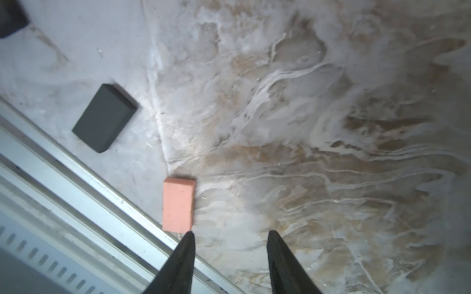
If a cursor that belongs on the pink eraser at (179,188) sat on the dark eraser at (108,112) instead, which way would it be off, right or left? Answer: left
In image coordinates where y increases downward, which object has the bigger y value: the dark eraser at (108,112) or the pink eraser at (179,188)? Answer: the pink eraser
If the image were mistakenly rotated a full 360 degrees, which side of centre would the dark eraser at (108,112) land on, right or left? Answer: left
